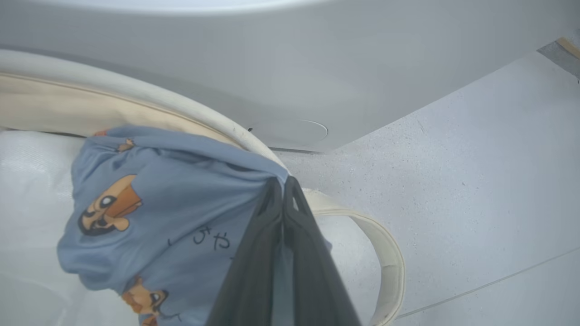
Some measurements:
Q: Less than 0.07m from the camera: is that where the spot at [339, 82] is? Answer in JSON.
A: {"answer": false}
Q: Less than 0.07m from the camera: is that where the spot at [436, 64] is? Answer in JSON.
A: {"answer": false}
Q: Less than 0.07m from the camera: is that where the spot at [225, 49] is? Answer in JSON.
A: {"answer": false}
